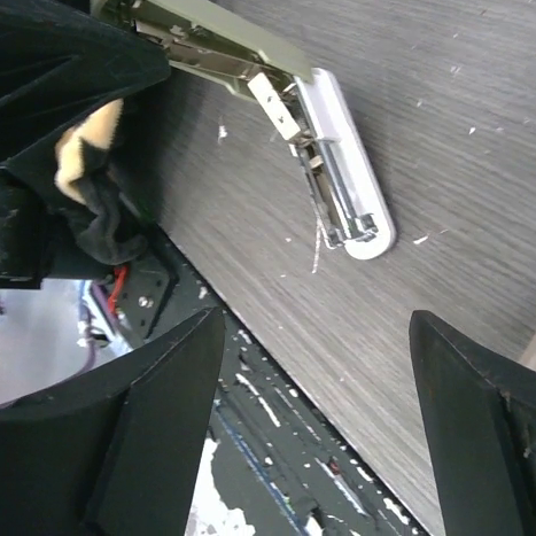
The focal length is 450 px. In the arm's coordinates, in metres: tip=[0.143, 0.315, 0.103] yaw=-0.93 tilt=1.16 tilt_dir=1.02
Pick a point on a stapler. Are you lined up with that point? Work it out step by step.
Stapler: pixel (207, 41)
Going straight down, the gripper lands at: (439, 323)
Offset right in the image ≈ -0.049 m
Offset up in the image ≈ 0.116 m
Image right, in the arm's axes = (cos(yaw), sin(yaw)) = (cos(-0.93), sin(-0.93)) = (0.598, -0.802)
Image up, in the arm's axes = (-sin(yaw), cos(yaw)) = (0.802, 0.598)
Move = offset right × image right + offset up × image up = -0.049 × (0.598, -0.802) + 0.116 × (0.802, 0.598) = (0.064, 0.109) m
New position = tip + move = (0.143, 0.315) + (0.064, 0.109) = (0.207, 0.424) m
Distance to move = √(0.064² + 0.109²) = 0.126 m
Lined up (within 0.02 m)? 0.126 ≥ 0.02, so no
